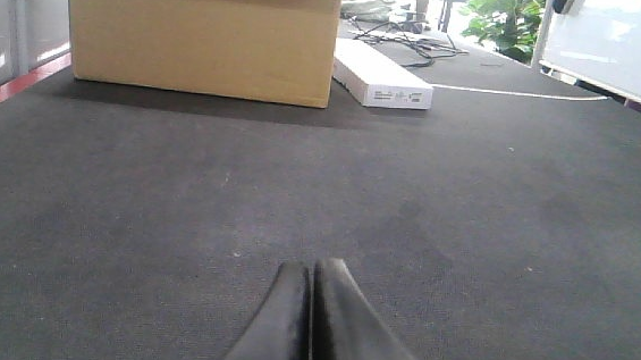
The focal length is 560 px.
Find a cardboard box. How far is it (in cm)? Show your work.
Pixel: (201, 19)
Opposite edges: (69, 3), (335, 36)
Span in pixels = sqrt((335 - 69)**2 + (36 - 3)**2) = 268 px
Physical span ~ 44.3 cm
Depth = focal length * physical span / span in pixels = 560 * 44.3 / 268 = 92.6 cm
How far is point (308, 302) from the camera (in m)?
0.098
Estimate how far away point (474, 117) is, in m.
1.083
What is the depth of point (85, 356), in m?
0.356
